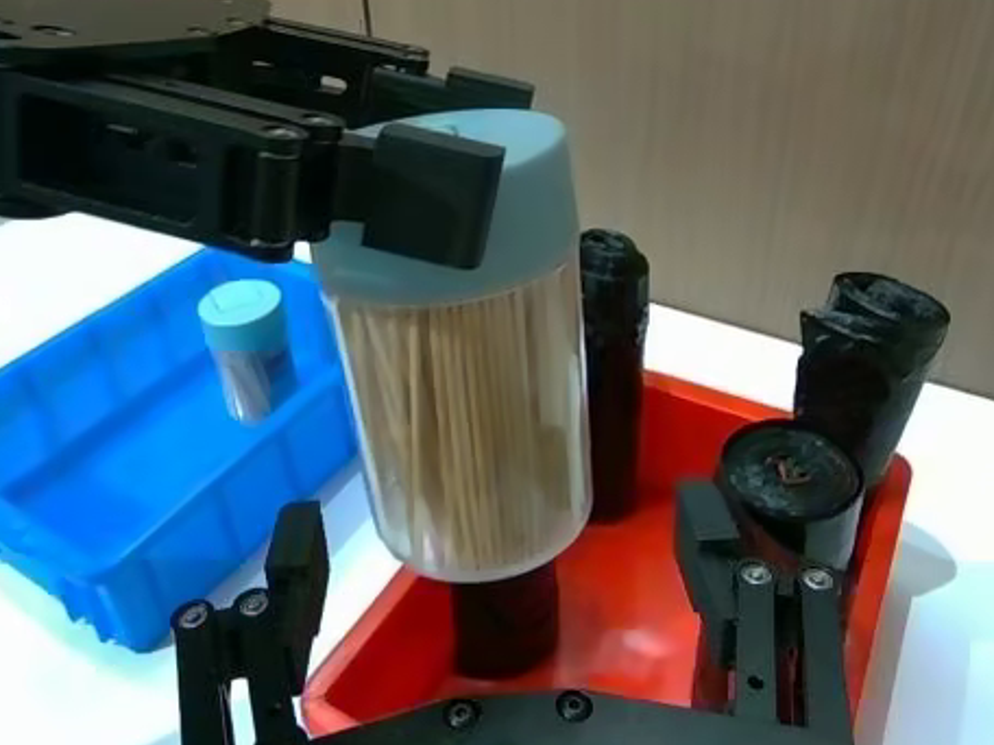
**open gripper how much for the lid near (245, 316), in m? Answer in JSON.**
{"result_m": 0.049}

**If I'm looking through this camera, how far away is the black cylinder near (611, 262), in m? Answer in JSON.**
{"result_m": 0.394}

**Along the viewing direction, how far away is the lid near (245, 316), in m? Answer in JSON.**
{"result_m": 0.501}

